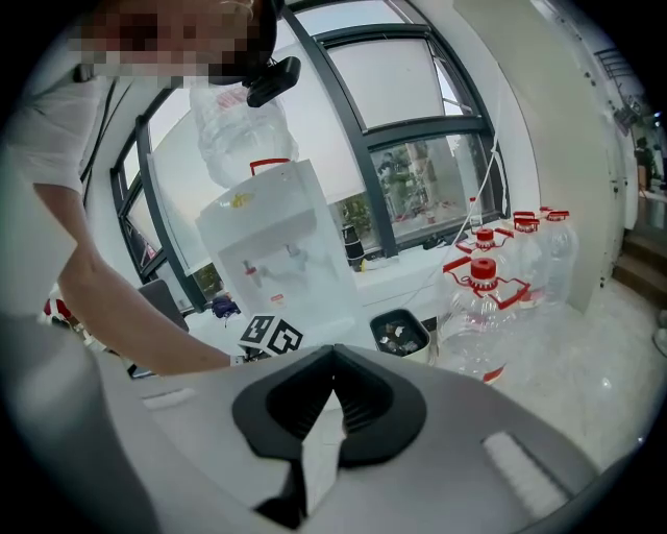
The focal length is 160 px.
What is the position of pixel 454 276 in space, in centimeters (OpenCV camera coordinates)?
(33.4, 1.3, 36.5)

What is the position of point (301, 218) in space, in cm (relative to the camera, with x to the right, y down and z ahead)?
(-5.8, -10.5, 29.7)

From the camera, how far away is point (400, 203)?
889mm

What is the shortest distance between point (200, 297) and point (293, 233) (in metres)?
1.505

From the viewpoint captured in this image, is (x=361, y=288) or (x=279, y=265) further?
(x=361, y=288)

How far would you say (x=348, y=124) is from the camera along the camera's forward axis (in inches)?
25.65

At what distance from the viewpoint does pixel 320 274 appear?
14.27 inches

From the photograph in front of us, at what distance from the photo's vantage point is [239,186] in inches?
10.38

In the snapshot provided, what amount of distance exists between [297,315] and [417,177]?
3.383 ft

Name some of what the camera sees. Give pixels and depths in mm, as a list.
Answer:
- dispenser [276,262]: 352 mm

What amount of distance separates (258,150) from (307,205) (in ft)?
0.657

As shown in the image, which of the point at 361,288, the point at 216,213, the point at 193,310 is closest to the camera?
the point at 216,213

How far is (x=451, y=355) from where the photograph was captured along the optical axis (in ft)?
1.216

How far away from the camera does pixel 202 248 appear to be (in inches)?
42.58

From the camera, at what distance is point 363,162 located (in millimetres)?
720

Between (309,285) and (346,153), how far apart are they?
80.2 cm

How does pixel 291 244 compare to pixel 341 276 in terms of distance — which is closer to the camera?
pixel 291 244

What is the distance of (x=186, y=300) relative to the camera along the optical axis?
52.47 inches
